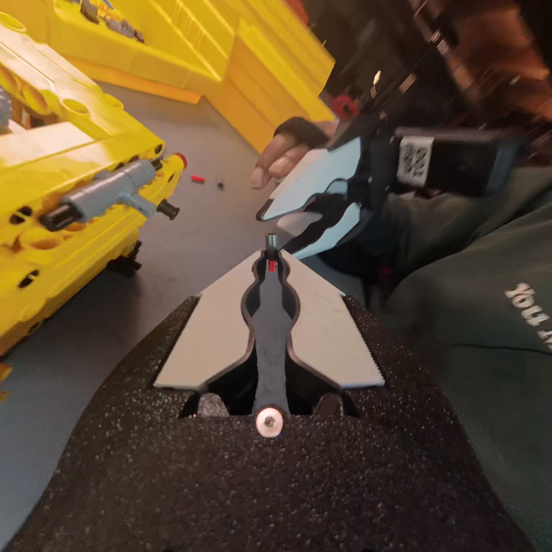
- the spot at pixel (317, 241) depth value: 6.9 inches
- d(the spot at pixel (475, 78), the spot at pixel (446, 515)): 258.0 inches
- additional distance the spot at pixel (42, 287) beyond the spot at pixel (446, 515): 0.8 inches
